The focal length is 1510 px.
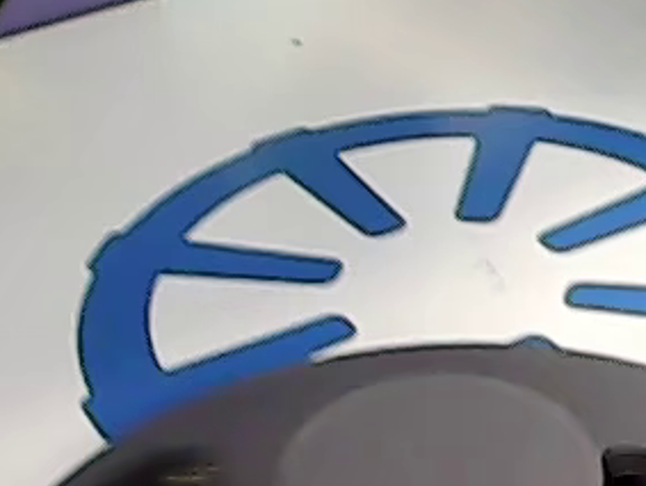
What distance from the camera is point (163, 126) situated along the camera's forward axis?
0.815 ft

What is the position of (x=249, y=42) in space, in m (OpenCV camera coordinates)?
(-0.013, -0.037, 0.275)

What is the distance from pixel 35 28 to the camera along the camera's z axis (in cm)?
28.8

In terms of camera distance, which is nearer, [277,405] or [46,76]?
[277,405]

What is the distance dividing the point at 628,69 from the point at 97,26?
0.10 meters

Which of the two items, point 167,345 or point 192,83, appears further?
point 192,83

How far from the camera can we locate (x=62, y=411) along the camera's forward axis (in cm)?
18.4

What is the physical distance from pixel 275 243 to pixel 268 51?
6.7cm

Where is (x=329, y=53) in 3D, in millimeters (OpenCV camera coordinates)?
(1, -34, 268)

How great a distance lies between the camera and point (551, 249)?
0.21 m

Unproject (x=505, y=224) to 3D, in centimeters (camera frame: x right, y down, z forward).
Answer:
(2.6, -0.3, 21.2)

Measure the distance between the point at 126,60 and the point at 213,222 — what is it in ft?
0.21

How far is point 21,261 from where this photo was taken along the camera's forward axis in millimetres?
216

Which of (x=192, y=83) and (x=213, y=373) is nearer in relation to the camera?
(x=213, y=373)

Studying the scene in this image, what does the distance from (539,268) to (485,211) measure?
18mm

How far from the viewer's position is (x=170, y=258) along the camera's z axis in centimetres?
21.2

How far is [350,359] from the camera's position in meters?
0.18

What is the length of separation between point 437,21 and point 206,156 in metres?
0.06

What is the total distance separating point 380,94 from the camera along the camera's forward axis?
252 millimetres

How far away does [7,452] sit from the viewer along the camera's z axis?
0.584 feet

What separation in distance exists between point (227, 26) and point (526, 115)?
0.223 ft
